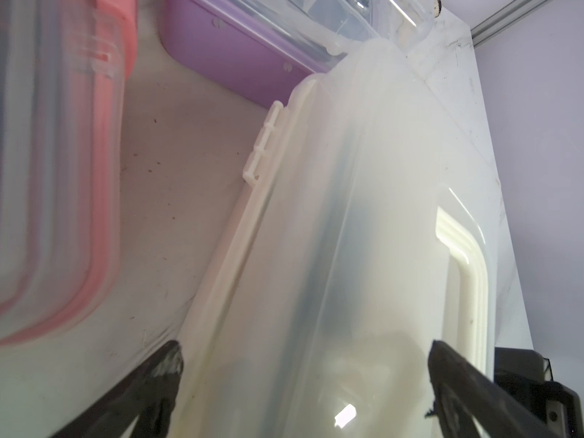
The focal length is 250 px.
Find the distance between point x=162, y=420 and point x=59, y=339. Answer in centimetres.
9.9 cm.
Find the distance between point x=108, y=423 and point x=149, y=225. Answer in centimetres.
12.3 cm.
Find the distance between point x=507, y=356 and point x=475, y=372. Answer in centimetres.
17.3 cm.
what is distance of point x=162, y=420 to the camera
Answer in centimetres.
8.6 cm.
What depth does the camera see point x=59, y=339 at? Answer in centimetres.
14.2 cm.
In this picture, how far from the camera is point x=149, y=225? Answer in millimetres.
170 mm.
